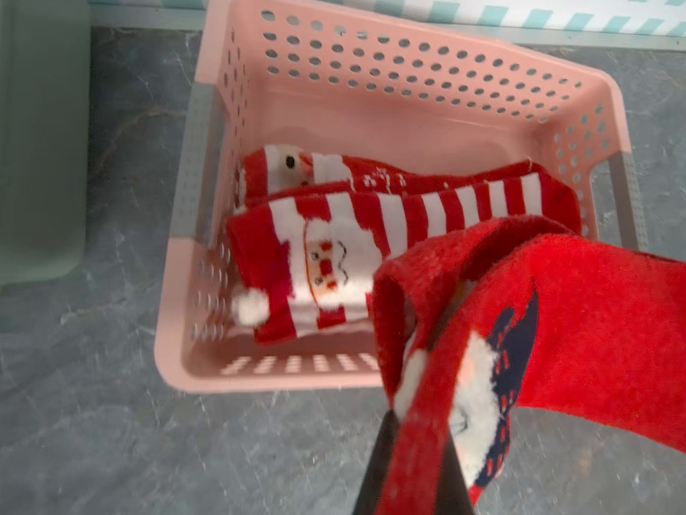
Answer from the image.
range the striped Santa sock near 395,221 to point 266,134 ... 5.1 inches
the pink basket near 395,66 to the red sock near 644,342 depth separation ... 5.1 inches
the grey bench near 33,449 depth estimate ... 9.7 inches
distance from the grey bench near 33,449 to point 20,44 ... 7.8 inches
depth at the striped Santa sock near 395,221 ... 9.0 inches
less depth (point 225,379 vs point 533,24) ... point 225,379
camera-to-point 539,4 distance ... 13.8 inches
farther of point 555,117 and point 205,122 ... point 555,117
